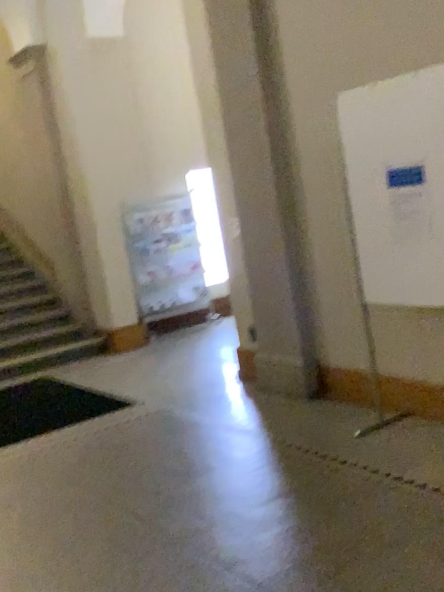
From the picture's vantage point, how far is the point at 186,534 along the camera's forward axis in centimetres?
357

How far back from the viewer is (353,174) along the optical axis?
180 inches

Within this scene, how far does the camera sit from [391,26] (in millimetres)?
4386

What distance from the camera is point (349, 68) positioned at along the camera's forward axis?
4744mm

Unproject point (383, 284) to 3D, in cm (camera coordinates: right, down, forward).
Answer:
(91, -7, 451)

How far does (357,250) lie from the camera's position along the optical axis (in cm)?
465

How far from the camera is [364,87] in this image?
439 centimetres

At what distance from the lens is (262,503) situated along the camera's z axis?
3.77 meters

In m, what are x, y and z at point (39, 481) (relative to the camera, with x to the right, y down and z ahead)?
(-1.02, 1.03, 4.56)

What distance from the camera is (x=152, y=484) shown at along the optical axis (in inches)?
167

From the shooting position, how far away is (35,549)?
3670mm

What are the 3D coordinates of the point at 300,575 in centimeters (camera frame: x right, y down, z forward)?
(30, 105, 305)

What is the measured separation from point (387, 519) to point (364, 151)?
2.03 m
